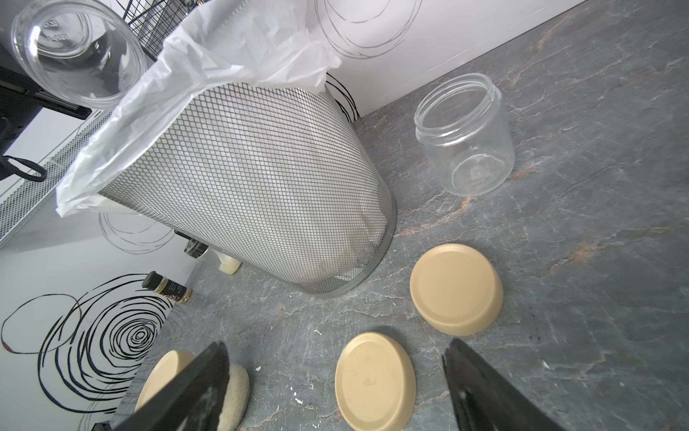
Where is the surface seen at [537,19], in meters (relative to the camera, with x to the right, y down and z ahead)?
(0.330, -0.299, 0.396)

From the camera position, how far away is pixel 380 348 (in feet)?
0.81

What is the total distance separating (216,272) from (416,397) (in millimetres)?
562

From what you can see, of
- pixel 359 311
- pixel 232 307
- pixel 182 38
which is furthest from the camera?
pixel 232 307

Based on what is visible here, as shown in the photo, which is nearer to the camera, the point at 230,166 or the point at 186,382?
the point at 186,382

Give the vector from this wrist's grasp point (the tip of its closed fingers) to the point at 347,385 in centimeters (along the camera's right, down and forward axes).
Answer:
(1.0, 11.4, 15.3)

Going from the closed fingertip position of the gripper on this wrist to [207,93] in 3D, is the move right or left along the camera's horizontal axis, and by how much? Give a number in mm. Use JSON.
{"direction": "left", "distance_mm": 90}

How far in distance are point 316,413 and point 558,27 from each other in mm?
583

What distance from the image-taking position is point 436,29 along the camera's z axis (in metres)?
0.44

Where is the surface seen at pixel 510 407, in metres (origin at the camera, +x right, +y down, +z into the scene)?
(0.045, 0.047, 0.062)

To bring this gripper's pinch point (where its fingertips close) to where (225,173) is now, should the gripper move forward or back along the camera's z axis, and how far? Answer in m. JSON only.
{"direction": "forward", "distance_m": 0.102}

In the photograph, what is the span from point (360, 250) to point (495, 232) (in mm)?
152

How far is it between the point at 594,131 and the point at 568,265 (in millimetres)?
143

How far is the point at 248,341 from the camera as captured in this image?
407 millimetres

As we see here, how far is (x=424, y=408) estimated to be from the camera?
8.44 inches

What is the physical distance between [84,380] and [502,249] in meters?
0.92

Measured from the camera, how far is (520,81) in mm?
340

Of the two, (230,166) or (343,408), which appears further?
(343,408)

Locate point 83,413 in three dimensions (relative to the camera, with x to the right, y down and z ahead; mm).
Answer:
(-607, 442, 573)

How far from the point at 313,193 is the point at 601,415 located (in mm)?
258

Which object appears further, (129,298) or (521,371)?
(129,298)

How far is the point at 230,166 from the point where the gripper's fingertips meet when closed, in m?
0.16

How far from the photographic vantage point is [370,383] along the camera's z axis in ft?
0.78

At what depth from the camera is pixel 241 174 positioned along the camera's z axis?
0.20 meters

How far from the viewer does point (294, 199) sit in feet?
0.78

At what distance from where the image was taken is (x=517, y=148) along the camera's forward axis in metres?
0.29

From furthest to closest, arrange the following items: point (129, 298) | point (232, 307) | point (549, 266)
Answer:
point (129, 298) → point (232, 307) → point (549, 266)
